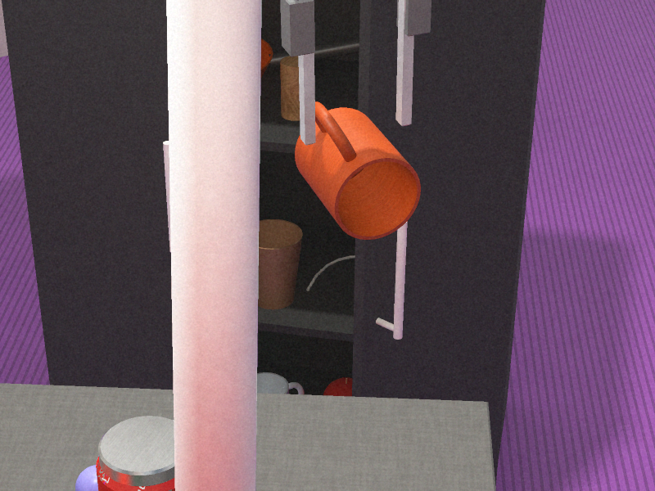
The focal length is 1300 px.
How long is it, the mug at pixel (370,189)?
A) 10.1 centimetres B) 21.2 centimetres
A)
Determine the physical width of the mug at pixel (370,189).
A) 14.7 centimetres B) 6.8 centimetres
B)
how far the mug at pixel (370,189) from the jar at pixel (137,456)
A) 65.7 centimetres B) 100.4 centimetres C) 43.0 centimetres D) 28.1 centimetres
D)
